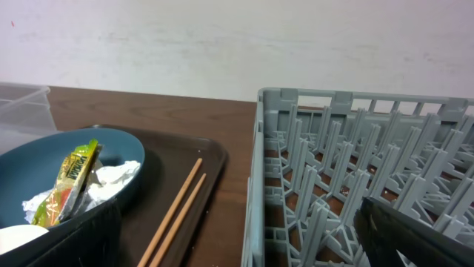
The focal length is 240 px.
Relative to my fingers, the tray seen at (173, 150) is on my left.
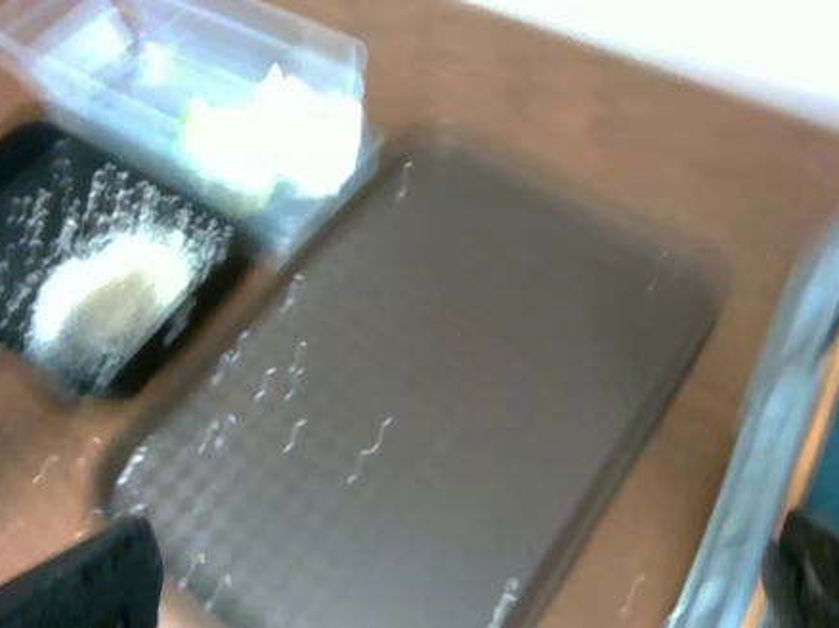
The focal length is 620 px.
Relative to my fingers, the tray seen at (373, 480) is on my left.
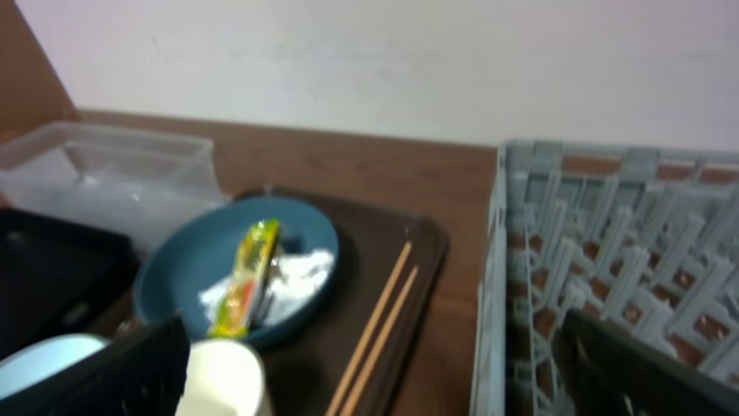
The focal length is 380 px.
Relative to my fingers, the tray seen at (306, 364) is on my left.
